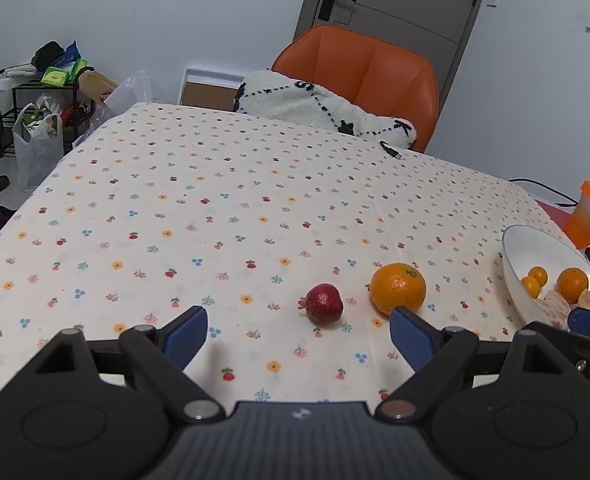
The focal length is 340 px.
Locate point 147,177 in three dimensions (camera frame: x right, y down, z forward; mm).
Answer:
(-137, -57, 287)

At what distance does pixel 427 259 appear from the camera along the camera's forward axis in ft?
0.961

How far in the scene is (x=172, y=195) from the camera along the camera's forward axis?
0.276 m

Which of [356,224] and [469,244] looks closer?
[356,224]

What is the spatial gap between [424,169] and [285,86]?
0.474 meters

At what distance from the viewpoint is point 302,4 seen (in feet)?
4.284

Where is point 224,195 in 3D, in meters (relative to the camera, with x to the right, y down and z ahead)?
(-0.063, -0.039, 0.294)

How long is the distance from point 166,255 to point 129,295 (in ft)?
0.141

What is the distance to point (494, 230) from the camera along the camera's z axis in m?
0.379

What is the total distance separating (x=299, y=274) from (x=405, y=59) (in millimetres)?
858

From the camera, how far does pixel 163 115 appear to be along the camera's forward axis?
40.7 cm

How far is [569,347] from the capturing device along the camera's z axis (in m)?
0.115

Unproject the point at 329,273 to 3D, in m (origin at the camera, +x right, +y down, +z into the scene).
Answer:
(0.026, 0.025, 0.248)

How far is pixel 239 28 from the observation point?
136.7 cm

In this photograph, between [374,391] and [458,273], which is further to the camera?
[458,273]

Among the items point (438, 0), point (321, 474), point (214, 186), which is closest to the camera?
point (321, 474)

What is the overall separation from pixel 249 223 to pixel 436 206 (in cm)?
24.1

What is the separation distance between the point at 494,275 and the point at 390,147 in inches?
10.39

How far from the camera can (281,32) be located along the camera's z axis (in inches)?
55.17

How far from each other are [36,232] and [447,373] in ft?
0.875

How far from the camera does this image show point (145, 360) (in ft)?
0.254

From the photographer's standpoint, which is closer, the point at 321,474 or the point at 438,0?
the point at 321,474

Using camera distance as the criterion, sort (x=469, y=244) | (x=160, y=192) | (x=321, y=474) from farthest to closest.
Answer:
(x=469, y=244) > (x=160, y=192) > (x=321, y=474)
